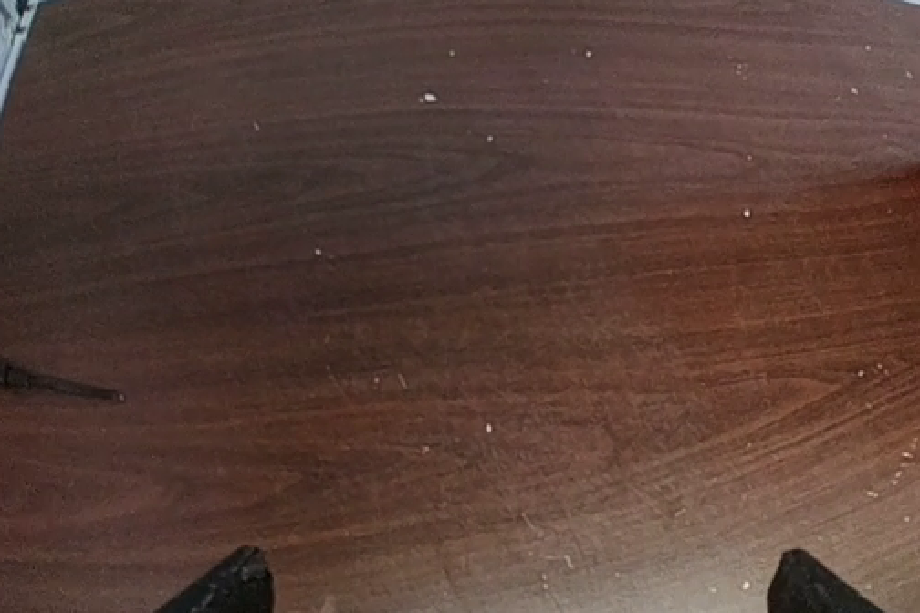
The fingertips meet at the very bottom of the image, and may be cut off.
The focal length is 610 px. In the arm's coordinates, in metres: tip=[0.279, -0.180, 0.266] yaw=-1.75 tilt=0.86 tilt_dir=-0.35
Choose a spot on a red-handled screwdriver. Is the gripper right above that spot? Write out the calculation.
Red-handled screwdriver: at (2, 378)
Spot straight below the gripper: (436, 549)
Offset right in the image ≈ -0.295 m
Offset up in the image ≈ 0.070 m
Image right, in the arm's axes = (cos(yaw), sin(yaw)) = (cos(-1.75), sin(-1.75)) = (-0.178, -0.984)
Image up, in the arm's axes = (-sin(yaw), cos(yaw)) = (0.984, -0.178)
Move = offset right × image right + offset up × image up = -0.295 × (-0.178, -0.984) + 0.070 × (0.984, -0.178) = (0.121, 0.278) m
New position = tip + move = (0.279, -0.180) + (0.121, 0.278) = (0.400, 0.098) m
Distance to move = √(0.121² + 0.278²) = 0.303 m
Lined up (within 0.02 m)? 0.303 ≥ 0.02, so no
